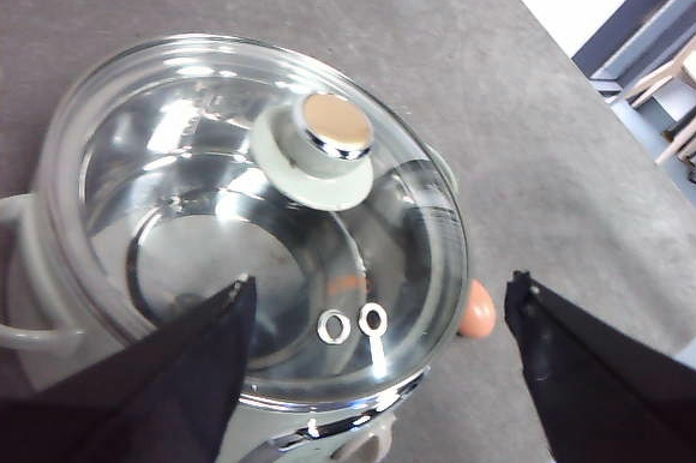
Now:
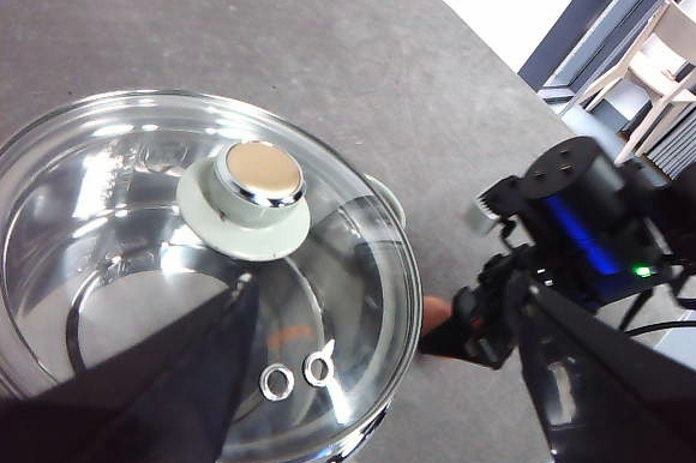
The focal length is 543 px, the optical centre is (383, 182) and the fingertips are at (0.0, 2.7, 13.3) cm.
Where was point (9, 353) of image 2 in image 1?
[84, 266]
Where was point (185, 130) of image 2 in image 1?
[257, 80]
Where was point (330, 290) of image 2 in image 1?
[376, 252]
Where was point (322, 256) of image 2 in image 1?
[369, 218]
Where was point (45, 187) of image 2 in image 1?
[128, 116]
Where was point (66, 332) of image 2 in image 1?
[127, 258]
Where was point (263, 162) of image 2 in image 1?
[336, 114]
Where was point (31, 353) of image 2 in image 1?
[102, 269]
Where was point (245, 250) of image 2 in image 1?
[310, 197]
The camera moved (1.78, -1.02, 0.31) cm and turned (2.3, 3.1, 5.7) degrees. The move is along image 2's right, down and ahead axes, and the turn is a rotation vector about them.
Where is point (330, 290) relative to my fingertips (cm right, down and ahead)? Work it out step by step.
Same point in image 1: (376, 252)
Lens distortion: small
Without the rotation = (376, 252) rotated by (-2.3, -3.1, -5.7) degrees = (355, 276)
Disparity in x = 355 - 330 = 25 px
Pixels from centre = 355 - 383 = -28 px
Depth = (focal length · move right - pixels from centre · move ahead) / disparity = (543 · 1.78 - (-28) · 0.31) / 25 = (966.54 - (-8.68)) / 25 = 975.22 / 25 = 39.0 cm
Right of the camera = (x - centre x) · depth / focal length = (330 - 383) · 39.0 / 543 = -3.8 cm
Down from the camera = (y - centre y) · depth / focal length = (290 - 182) · 39.0 / 543 = 7.8 cm
From the fingertips = (right, down, depth) - fingertips = (-3.8, 7.8, 39.0) - (0.0, 2.7, 13.3) = (-3.8, 5.1, 25.7) cm
Would the fingertips close on that exact spot? no
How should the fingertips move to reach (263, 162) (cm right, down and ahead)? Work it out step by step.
Same point in image 1: (336, 114)
Lens distortion: small
Without the rotation = (336, 114) rotated by (-2.3, -3.1, -5.7) degrees = (301, 142)
Disparity in x = 301 - 263 = 38 px
Pixels from centre = 301 - 383 = -82 px
Depth = (focal length · move right - pixels from centre · move ahead) / disparity = (543 · 1.78 - (-82) · 0.31) / 38 = (966.54 - (-25.42)) / 38 = 991.96 / 38 = 26.1 cm
Right of the camera = (x - centre x) · depth / focal length = (263 - 383) · 26.1 / 543 = -5.8 cm
Down from the camera = (y - centre y) · depth / focal length = (162 - 182) · 26.1 / 543 = -1.0 cm
From the fingertips = (right, down, depth) - fingertips = (-5.8, -1.0, 26.1) - (0.0, 2.7, 13.3) = (-5.8, -3.7, 12.8) cm
Would the fingertips close on that exact spot? no
